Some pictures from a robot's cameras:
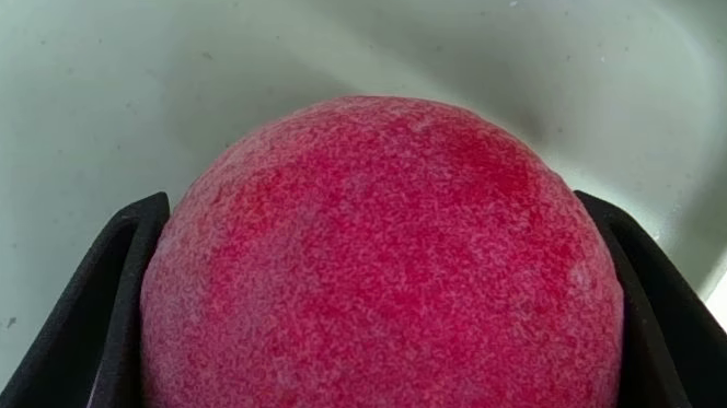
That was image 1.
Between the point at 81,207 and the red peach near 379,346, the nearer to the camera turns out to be the red peach near 379,346.
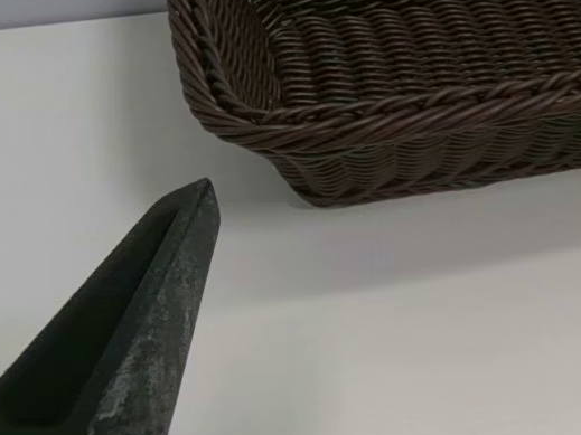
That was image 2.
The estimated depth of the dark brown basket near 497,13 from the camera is 418 millimeters.
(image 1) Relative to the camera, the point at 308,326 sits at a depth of 80 millimeters.
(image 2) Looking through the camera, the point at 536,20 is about 412 millimeters away.
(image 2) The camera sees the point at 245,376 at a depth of 323 millimeters.
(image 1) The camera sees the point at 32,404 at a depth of 79 millimeters.
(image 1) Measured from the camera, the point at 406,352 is 79 millimeters away.
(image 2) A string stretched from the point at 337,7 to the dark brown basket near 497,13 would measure 96 millimeters.
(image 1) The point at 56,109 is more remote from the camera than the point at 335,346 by 46 millimeters.
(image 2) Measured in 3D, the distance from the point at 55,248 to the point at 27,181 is 49 millimeters.
